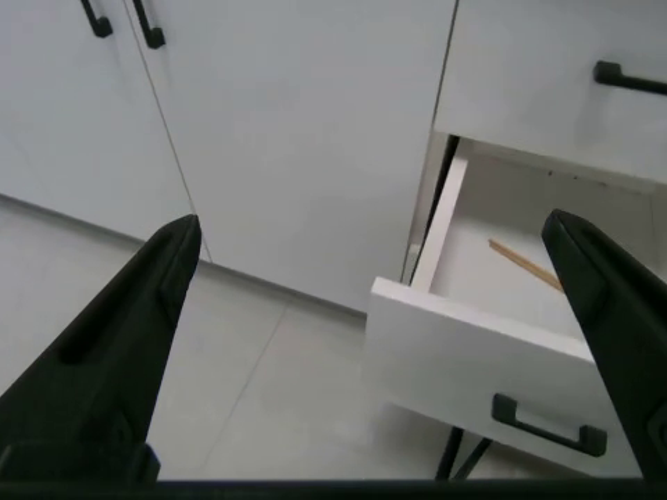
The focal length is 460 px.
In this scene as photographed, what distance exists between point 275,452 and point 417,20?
28.39 inches

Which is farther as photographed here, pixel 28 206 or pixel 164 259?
pixel 28 206

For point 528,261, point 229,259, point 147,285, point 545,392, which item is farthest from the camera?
point 229,259

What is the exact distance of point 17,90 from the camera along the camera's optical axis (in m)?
0.71

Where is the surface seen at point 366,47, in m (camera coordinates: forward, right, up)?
(0.462, 0.034, 0.208)

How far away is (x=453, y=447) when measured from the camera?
2.527 feet

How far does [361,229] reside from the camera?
671mm

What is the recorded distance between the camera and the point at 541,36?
1.304ft

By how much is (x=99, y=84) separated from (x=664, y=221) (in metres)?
0.82

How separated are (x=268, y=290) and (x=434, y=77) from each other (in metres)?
0.66

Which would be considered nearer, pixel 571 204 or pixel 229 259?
pixel 571 204

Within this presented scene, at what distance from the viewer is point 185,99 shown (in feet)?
1.98

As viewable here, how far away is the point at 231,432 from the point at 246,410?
0.05 m

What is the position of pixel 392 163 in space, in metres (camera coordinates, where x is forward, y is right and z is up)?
(0.560, 0.074, 0.108)

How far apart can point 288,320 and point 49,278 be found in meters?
0.57

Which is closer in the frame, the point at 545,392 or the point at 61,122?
the point at 545,392

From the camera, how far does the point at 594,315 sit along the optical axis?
10.6 centimetres

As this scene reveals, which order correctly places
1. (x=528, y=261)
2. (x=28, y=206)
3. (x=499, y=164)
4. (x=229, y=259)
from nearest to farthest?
(x=528, y=261), (x=499, y=164), (x=229, y=259), (x=28, y=206)

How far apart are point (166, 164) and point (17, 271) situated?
1.984 ft

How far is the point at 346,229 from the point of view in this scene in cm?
68.3

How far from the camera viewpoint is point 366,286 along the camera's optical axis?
77.6 cm

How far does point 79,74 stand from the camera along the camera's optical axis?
64.0cm

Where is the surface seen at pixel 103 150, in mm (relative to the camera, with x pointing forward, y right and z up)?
(752, -382, 165)
